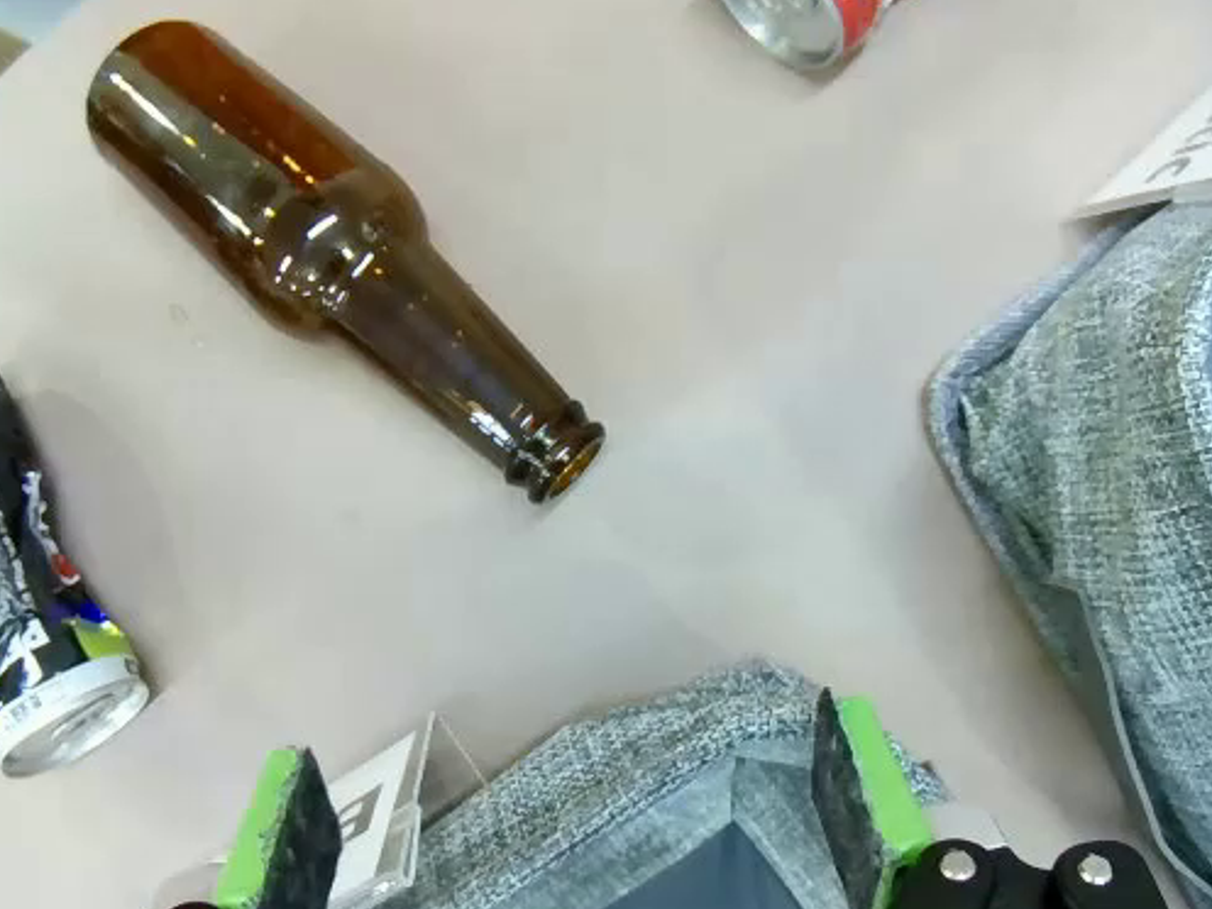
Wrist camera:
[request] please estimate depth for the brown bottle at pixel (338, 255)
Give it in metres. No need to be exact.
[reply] Somewhere near 0.22m.
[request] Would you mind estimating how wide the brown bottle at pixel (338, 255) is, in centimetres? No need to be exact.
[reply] Approximately 5cm.
